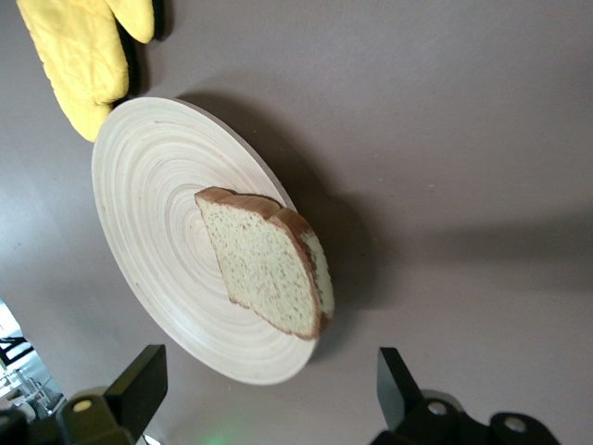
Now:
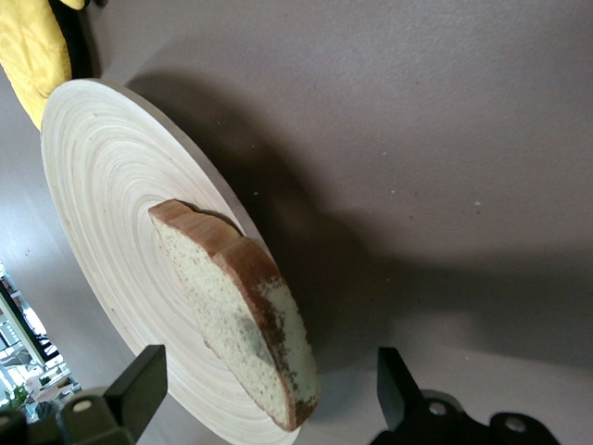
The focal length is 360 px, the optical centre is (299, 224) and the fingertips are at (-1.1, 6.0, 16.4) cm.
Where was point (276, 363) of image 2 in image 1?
[311, 283]
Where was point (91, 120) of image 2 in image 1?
[149, 126]
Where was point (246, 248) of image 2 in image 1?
[290, 213]
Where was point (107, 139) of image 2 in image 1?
[159, 140]
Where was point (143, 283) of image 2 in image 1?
[167, 259]
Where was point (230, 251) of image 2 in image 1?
[281, 214]
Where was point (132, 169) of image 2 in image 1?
[176, 163]
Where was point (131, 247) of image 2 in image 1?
[160, 228]
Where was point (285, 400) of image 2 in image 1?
[314, 311]
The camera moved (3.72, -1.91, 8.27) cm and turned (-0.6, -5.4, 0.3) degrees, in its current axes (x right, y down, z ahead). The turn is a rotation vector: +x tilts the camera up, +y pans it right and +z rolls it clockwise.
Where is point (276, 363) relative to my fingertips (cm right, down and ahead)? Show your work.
In image 1: (311, 283)
Lens distortion: small
Without the rotation = (311, 283) rotated by (0.6, 5.4, -0.3) degrees = (345, 279)
Shift in y = 279 - 363 = -84 px
Pixels from centre = 279 - 224 = 55 px
Depth = (focal length * move down - pixels from centre * move ahead) / shift = (360 * (-1.91) - 55 * 8.27) / (-84) = (-687.6 - 454.85) / (-84) = -1142.45 / (-84) = 13.6 cm
Right of the camera = (x - centre x) * depth / focal length = (276 - 299) * 13.6 / 360 = -0.9 cm
Down from the camera = (y - centre y) * depth / focal length = (363 - 224) * 13.6 / 360 = 5.3 cm
Offset = (right, down, depth) - fingertips = (-0.9, 5.3, 13.6) - (-1.1, 6.0, 16.4) = (0.2, -0.7, -2.8) cm
If I closed now, would that point be between the fingertips? maybe
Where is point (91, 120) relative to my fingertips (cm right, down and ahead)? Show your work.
In image 1: (149, 126)
Lens distortion: small
Without the rotation = (149, 126) rotated by (0.6, 5.4, -0.3) degrees = (187, 126)
Shift in x = 187 - 91 = 96 px
Pixels from centre = 187 - 299 = -112 px
Depth = (focal length * move right - pixels from centre * move ahead) / shift = (360 * 3.72 - (-112) * 8.27) / 96 = (1339.2 - (-926.24)) / 96 = 2265.44 / 96 = 23.6 cm
Right of the camera ~ -13.8 cm
Down from the camera ~ -6.8 cm
Offset = (right, down, depth) - fingertips = (-13.8, -6.8, 23.6) - (-1.1, 6.0, 16.4) = (-12.7, -12.8, 7.2) cm
If I closed now, would that point be between the fingertips? no
